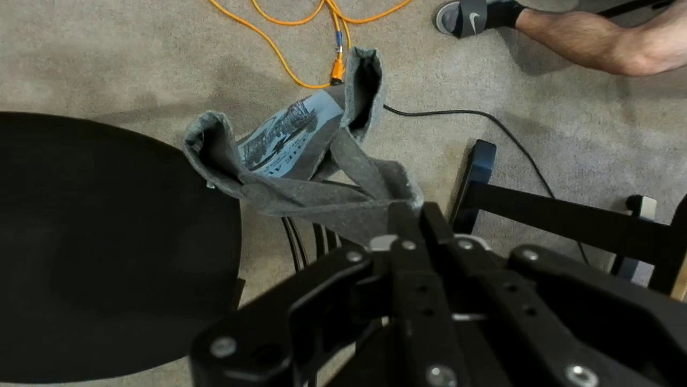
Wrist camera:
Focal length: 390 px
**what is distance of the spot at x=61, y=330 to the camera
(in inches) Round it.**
About 26 in

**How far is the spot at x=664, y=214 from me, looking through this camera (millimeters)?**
About 1637 mm

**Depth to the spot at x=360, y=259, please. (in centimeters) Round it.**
About 12 cm

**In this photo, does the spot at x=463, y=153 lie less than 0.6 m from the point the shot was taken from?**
Nope

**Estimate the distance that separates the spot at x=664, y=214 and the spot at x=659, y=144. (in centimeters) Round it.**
About 30 cm

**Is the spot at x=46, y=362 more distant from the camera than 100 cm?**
Nope

